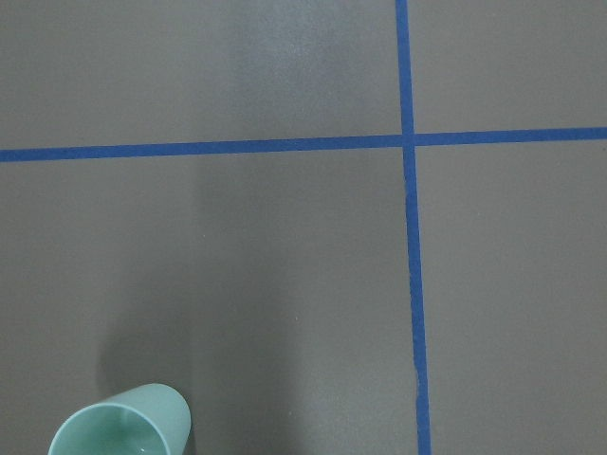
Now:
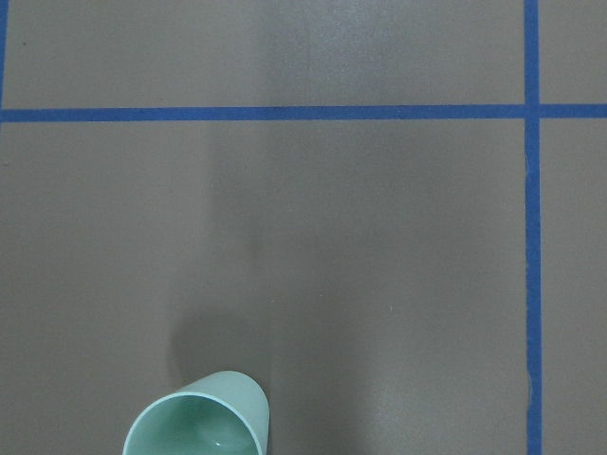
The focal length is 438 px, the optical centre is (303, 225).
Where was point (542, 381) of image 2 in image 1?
[427, 373]
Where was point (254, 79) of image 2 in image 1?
[168, 119]
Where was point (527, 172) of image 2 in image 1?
[407, 193]
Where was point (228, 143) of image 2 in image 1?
[146, 177]
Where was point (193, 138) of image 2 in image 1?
[114, 174]
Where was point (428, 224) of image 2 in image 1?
[325, 241]
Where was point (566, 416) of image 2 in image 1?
[449, 403]
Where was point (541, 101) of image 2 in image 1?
[415, 132]
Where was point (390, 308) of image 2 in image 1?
[295, 317]
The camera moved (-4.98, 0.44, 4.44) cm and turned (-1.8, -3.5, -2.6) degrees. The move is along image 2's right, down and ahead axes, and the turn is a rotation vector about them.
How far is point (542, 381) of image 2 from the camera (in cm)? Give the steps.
Same point in image 1: (427, 373)
Lens distortion: small
With the camera's turn undone = (427, 373) rotated by (1.8, 3.5, 2.6) degrees = (448, 367)
Shift in x = 448 - 542 = -94 px
Pixels from centre = 448 - 303 = 145 px
Depth = (focal length * move right - pixels from centre * move ahead) / shift = (438 * (-4.98) - 145 * 4.44) / (-94) = (-2181.24 - 643.8) / (-94) = -2825.04 / (-94) = 30.1 cm
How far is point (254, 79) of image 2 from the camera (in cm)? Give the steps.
Same point in image 1: (168, 119)
Lens distortion: small
With the camera's turn undone = (168, 119) rotated by (1.8, 3.5, 2.6) degrees = (201, 101)
Shift in x = 201 - 254 = -53 px
Pixels from centre = 201 - 303 = -102 px
Depth = (focal length * move right - pixels from centre * move ahead) / shift = (438 * (-4.98) - (-102) * 4.44) / (-53) = (-2181.24 - (-452.88)) / (-53) = -1728.36 / (-53) = 32.6 cm
